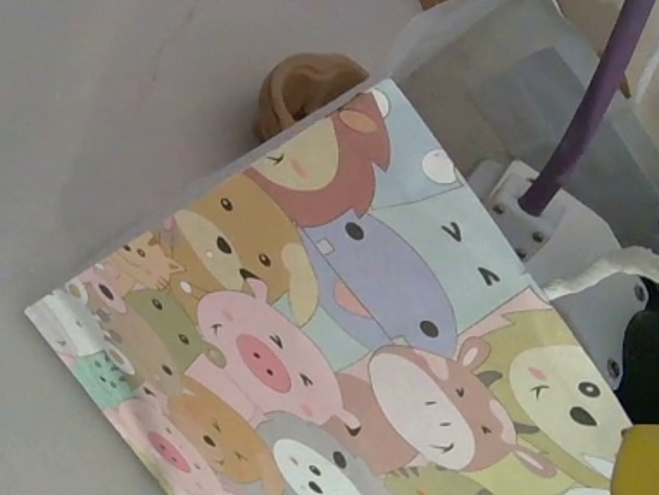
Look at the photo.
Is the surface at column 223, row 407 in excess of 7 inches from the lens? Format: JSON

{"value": true}

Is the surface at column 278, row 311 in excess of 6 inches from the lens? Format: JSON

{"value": true}

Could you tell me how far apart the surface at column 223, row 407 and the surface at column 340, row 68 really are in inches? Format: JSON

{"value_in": 10.9}

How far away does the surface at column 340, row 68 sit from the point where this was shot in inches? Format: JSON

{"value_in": 18.7}

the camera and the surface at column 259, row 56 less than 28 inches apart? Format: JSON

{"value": true}

